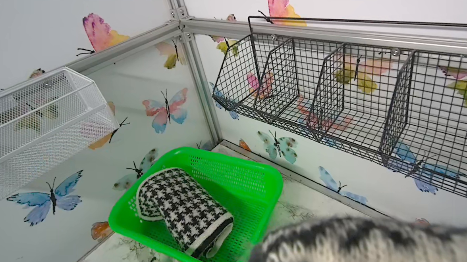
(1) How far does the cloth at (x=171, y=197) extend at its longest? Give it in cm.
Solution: 23.5 centimetres
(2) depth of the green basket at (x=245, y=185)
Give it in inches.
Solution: 28.0 inches
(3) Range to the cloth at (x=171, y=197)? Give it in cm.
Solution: 61.1 centimetres
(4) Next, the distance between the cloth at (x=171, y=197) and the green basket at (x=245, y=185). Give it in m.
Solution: 0.191 metres
